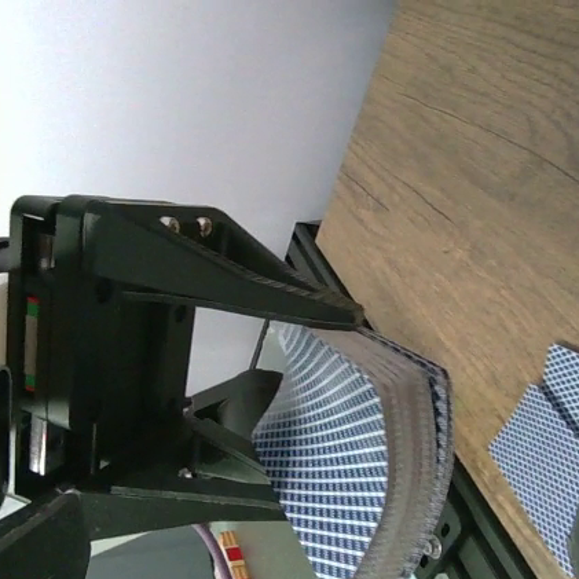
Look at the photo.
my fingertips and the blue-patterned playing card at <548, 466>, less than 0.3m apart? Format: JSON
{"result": true}
